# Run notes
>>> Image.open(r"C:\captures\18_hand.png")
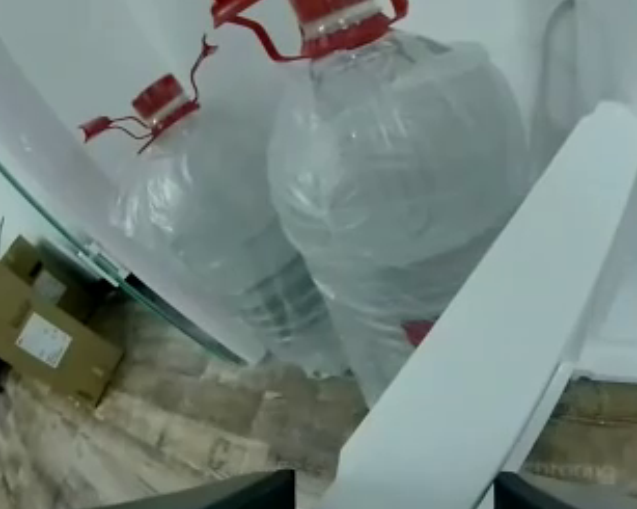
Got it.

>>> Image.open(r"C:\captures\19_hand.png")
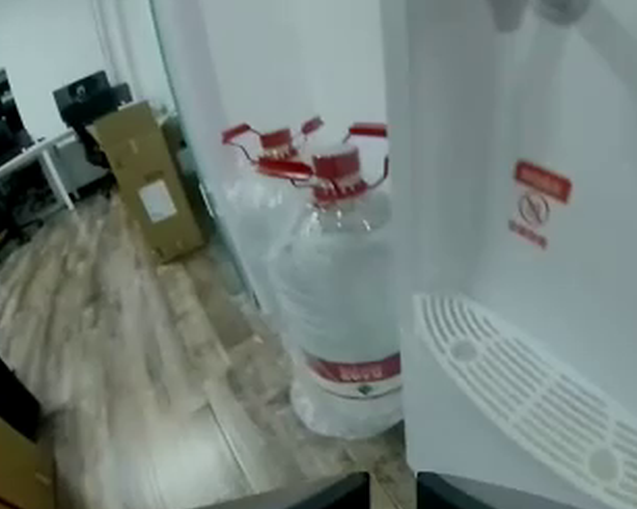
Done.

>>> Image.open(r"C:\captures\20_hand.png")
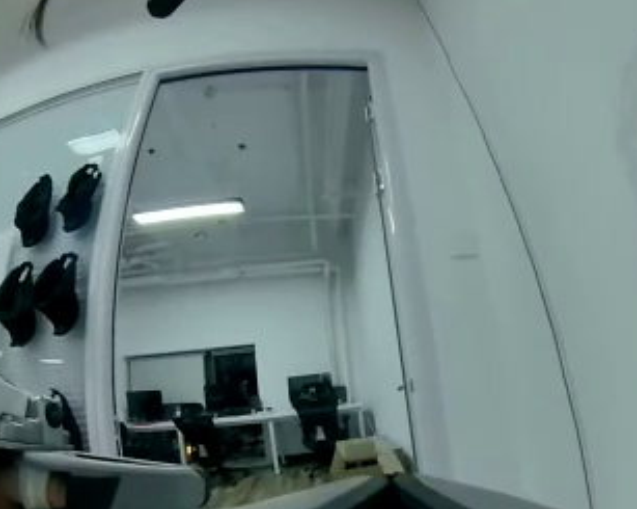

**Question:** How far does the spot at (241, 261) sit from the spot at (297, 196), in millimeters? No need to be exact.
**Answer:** 1412 mm

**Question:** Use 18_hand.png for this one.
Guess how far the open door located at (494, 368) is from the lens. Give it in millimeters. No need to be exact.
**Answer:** 80 mm

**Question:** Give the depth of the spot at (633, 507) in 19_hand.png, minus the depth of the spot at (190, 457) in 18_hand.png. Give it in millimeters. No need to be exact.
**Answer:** -546 mm

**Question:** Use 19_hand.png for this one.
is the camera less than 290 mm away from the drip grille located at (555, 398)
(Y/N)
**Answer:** Y

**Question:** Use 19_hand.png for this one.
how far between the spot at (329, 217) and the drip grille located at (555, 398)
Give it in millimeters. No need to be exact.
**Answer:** 325 mm

